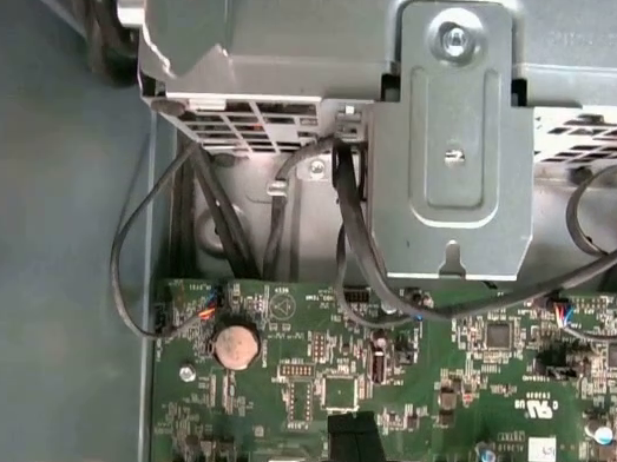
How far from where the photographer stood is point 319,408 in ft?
0.718

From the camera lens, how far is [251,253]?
23.8cm

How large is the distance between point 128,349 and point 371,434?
0.119 meters

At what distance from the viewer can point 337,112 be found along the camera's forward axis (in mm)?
155

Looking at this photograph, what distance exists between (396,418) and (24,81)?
197 mm

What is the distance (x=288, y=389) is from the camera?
22.0 cm

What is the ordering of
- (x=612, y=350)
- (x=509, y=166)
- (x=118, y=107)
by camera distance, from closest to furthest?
(x=509, y=166) → (x=118, y=107) → (x=612, y=350)

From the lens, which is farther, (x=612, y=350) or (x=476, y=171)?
(x=612, y=350)

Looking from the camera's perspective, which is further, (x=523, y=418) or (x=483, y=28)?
(x=523, y=418)

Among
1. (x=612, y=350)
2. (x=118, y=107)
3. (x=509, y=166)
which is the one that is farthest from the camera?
(x=612, y=350)

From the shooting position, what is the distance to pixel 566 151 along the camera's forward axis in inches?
7.91

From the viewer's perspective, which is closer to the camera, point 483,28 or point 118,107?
point 483,28

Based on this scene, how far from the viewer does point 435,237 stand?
0.454ft

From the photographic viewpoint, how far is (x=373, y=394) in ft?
0.715

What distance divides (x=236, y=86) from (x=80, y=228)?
74mm

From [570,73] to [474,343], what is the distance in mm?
127

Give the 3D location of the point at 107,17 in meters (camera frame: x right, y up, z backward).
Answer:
(-0.058, 0.062, -0.138)

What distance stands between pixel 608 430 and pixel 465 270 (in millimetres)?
136

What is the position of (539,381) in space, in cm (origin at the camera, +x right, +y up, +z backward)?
(10.9, -7.1, -21.5)

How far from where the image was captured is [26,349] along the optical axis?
137mm

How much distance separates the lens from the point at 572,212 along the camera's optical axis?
0.205m

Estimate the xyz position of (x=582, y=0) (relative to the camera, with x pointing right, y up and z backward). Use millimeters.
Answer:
(83, 70, -139)

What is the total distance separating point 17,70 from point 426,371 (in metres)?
0.195
